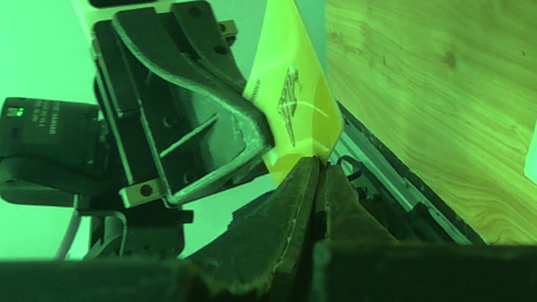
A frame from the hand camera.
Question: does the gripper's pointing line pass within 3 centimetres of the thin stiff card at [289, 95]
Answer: Yes

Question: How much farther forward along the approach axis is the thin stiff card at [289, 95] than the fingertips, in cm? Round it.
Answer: 2

